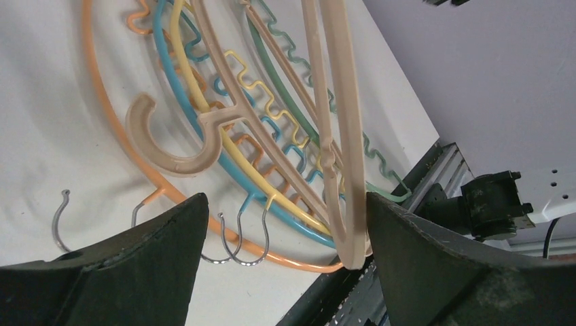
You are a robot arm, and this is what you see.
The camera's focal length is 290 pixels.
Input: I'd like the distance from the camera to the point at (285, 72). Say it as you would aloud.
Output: Thirty-seven centimetres.
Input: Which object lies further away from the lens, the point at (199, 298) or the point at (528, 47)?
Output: The point at (528, 47).
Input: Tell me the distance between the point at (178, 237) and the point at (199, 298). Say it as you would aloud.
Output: Sixteen centimetres.
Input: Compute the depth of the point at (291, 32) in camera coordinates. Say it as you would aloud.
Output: Forty-six centimetres.
